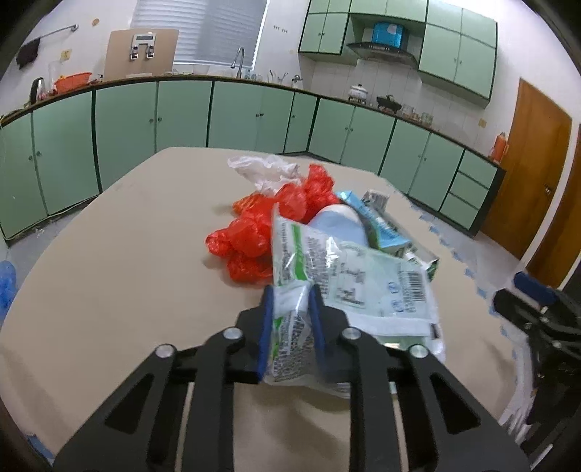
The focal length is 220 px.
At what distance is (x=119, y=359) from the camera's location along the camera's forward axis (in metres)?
0.10

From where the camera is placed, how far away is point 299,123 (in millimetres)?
2214

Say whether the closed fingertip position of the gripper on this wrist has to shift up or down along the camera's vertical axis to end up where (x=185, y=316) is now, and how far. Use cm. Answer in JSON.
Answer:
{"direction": "down", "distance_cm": 2.3}

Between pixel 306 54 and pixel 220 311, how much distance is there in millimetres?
3193

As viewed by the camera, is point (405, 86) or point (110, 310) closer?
point (110, 310)

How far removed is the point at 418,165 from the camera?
1.81m

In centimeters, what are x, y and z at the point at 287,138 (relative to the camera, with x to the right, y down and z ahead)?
(-5.7, -106.6, 219.9)

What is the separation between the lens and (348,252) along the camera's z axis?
0.509ft

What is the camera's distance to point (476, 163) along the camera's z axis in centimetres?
140.6

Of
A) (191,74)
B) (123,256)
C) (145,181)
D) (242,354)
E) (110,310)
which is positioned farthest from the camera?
(191,74)

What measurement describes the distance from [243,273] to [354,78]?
10.135 feet

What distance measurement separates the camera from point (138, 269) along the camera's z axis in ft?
0.55

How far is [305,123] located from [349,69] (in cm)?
112.1

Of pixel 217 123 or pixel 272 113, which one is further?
pixel 272 113

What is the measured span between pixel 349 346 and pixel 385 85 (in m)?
2.99

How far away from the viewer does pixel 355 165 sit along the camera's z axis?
7.418ft

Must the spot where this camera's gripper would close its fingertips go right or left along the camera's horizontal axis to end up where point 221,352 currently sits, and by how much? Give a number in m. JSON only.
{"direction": "left", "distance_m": 0.023}

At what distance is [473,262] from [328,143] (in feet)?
6.33

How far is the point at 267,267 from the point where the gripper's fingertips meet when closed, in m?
0.07

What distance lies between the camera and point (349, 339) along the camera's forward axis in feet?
0.24

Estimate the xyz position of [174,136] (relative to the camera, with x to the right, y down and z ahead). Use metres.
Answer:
(-0.835, -0.718, 1.292)

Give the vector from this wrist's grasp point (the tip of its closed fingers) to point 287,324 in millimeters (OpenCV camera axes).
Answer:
(-2, 6, -30)

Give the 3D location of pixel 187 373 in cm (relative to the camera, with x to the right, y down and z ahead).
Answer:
(-3.6, 4.6, 6.0)

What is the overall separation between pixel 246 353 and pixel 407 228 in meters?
0.33

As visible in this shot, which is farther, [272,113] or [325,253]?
[272,113]

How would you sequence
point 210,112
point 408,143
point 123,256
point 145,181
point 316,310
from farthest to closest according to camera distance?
point 408,143
point 210,112
point 145,181
point 123,256
point 316,310

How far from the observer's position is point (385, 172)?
2.07m
